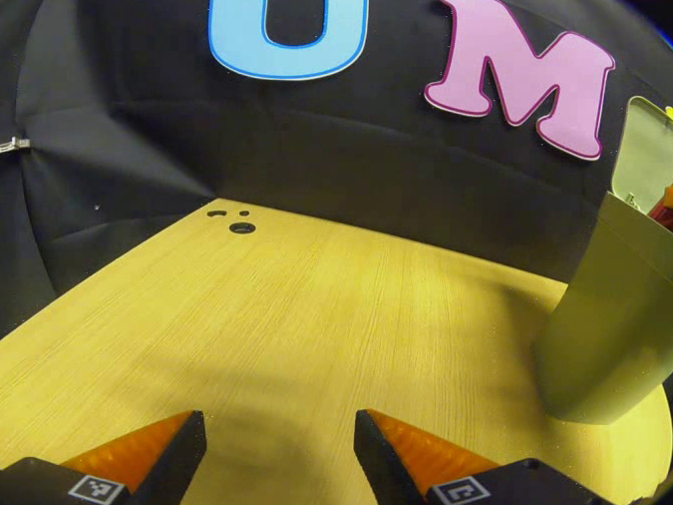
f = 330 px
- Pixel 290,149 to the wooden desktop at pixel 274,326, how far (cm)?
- 39.6 centimeters
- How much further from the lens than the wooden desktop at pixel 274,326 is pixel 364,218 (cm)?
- 28.3 centimeters
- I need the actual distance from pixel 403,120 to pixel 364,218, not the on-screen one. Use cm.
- 24.5 centimeters
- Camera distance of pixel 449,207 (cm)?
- 60.7 centimeters
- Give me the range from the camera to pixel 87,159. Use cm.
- 53.7 centimeters
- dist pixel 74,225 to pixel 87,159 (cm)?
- 18.7 centimeters
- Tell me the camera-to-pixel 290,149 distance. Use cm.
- 59.2 centimeters
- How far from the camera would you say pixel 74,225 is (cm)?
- 57.2 centimeters
